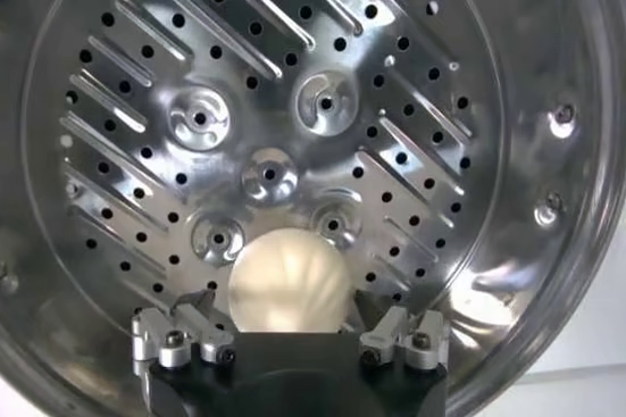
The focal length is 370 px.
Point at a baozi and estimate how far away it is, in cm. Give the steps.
Location: (289, 278)
Opposite edges: (228, 280), (350, 280)
Size in pixels = 350 - 228 = 122 px
True size ≈ 7.9 cm
Depth = focal length × true size / size in pixels = 370 × 7.9 / 122 = 24.0 cm
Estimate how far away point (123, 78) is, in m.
0.20
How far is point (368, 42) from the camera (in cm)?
20.3
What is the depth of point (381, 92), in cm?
21.0
